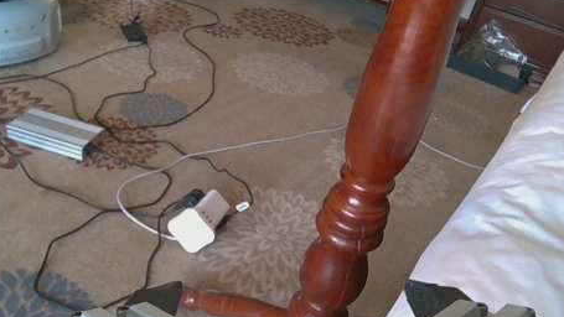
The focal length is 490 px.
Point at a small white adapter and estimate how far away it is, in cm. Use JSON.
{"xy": [193, 227], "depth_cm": 121.3}
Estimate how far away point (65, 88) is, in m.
1.789
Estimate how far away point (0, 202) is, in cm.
126.5
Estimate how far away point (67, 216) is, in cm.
127.4
